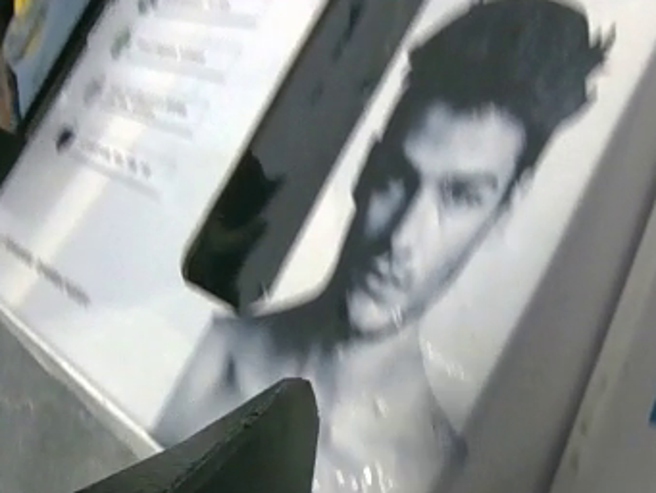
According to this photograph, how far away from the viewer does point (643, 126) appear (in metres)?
0.159

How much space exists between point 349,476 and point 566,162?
0.076 m

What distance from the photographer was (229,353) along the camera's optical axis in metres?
0.210

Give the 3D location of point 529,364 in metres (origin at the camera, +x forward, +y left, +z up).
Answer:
(0.156, -0.039, -0.023)

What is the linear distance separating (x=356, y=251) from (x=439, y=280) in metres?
0.027

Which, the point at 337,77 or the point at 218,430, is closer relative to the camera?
the point at 218,430

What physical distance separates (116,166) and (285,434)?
0.604ft

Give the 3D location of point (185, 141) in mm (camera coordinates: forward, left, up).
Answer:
(271, 41, 31)

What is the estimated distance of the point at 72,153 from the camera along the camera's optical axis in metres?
0.324

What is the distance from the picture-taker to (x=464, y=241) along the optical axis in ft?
0.558

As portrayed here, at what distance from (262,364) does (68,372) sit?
3.38 inches

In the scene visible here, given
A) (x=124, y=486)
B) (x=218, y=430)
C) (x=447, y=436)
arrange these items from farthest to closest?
(x=447, y=436) > (x=218, y=430) > (x=124, y=486)

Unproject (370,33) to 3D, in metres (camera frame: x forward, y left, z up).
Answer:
(0.225, -0.012, 0.056)

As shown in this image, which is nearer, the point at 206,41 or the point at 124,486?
the point at 124,486

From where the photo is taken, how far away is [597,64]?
6.49 inches

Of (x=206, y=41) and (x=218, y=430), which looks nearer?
(x=218, y=430)

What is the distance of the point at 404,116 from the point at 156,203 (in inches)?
3.82

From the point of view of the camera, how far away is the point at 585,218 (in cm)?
15.6

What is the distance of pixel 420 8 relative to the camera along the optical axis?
21.4cm

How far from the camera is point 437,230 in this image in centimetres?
17.7

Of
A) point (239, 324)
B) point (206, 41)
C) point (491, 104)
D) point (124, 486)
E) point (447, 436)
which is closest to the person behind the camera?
point (124, 486)

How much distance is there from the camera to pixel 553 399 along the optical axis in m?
0.160
